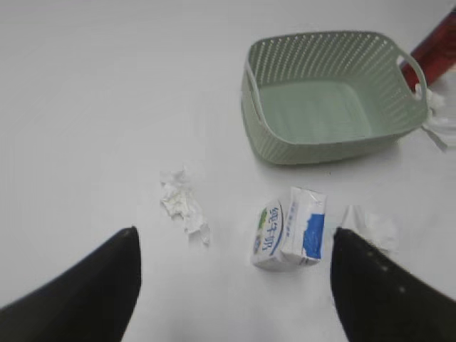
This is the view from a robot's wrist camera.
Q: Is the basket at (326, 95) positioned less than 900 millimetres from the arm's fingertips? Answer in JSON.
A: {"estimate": true}
